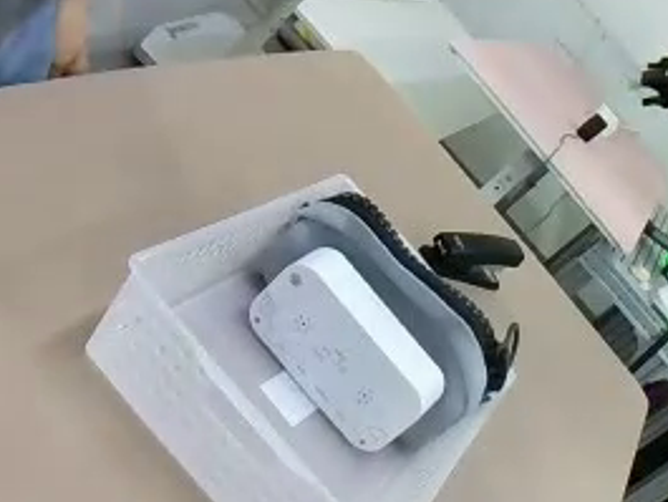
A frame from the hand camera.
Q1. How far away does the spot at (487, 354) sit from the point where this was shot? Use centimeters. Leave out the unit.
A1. 62.9

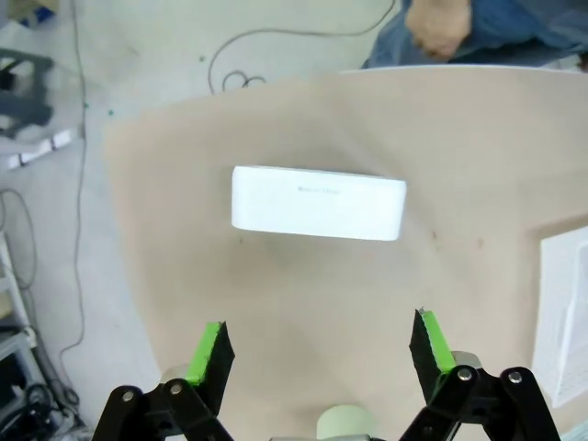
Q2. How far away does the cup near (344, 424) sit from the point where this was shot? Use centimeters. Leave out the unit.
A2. 32.0

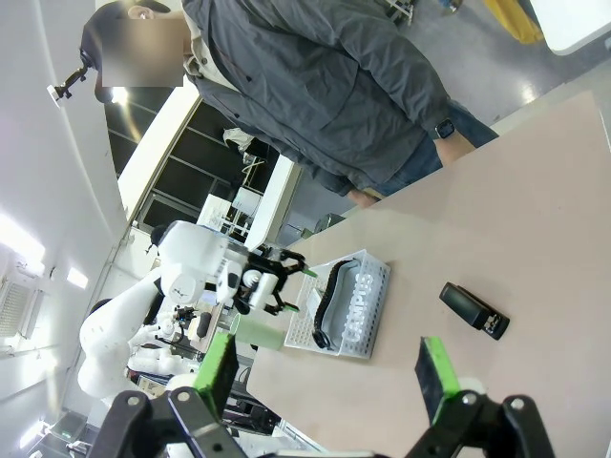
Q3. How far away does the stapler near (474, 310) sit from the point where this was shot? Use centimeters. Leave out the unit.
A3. 39.6

